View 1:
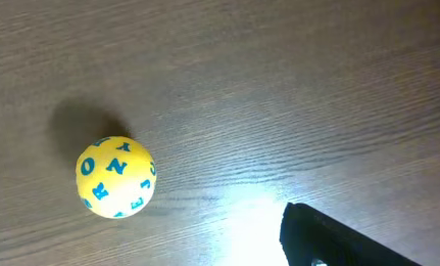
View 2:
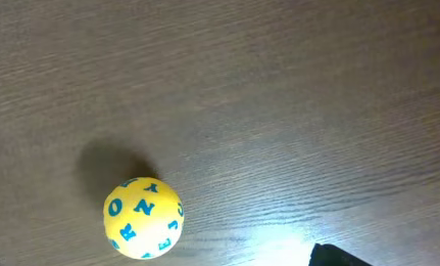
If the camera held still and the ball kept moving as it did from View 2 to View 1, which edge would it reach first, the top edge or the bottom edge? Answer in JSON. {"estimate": "the top edge"}
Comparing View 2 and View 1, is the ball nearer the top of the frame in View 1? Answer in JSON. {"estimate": "yes"}
